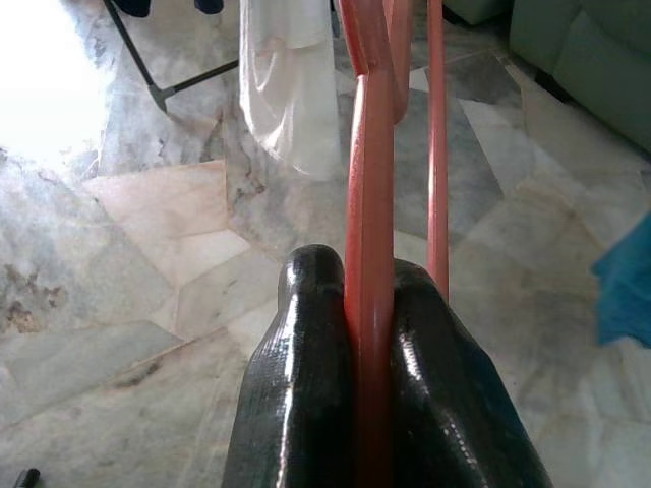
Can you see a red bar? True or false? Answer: true
